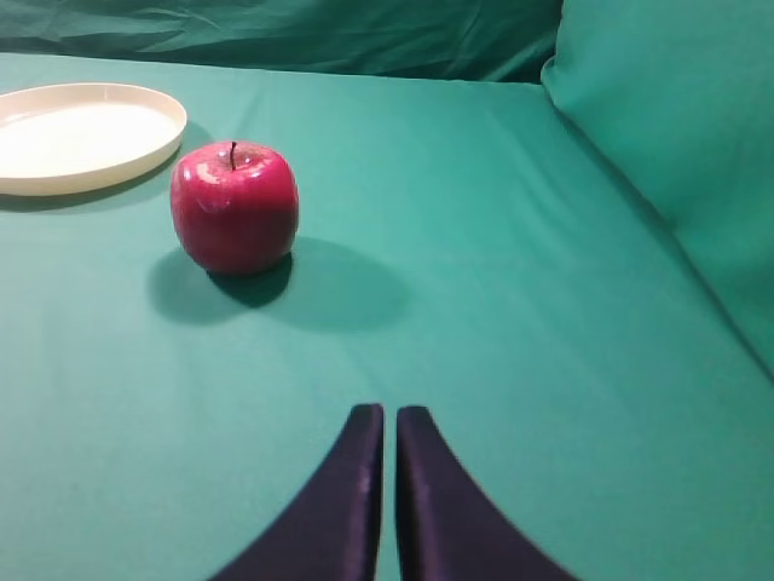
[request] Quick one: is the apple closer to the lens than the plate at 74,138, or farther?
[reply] Closer.
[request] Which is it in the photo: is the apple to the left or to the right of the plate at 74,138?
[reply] Right.
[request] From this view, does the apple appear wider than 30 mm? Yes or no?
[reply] Yes.
